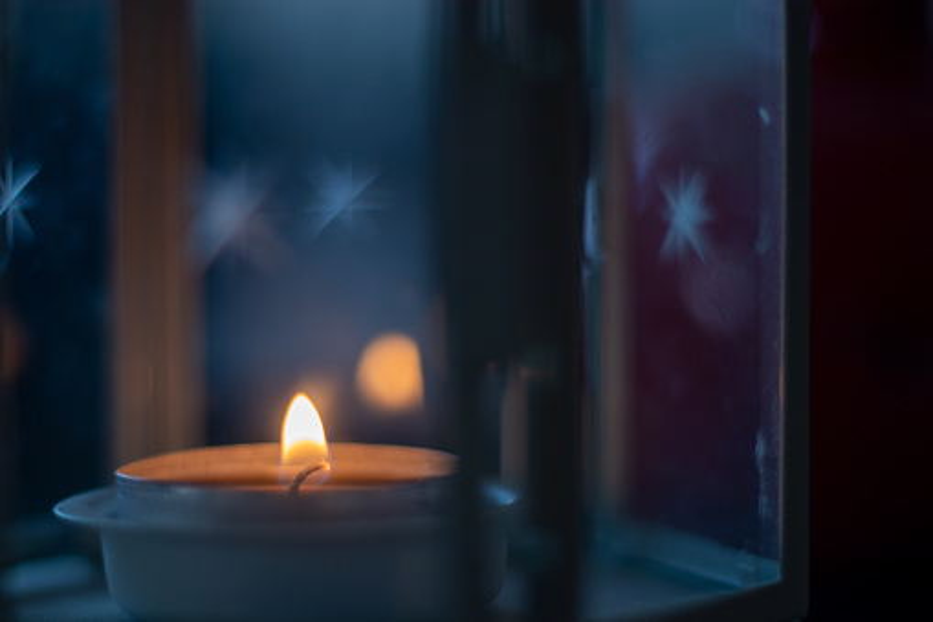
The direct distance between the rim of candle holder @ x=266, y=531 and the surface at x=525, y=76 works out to 6 cm.
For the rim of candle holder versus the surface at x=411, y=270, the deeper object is the surface at x=411, y=270.
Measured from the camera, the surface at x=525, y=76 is 14 cm away.
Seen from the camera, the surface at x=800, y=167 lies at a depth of 19 cm.
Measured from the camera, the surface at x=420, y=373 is 20 cm away.
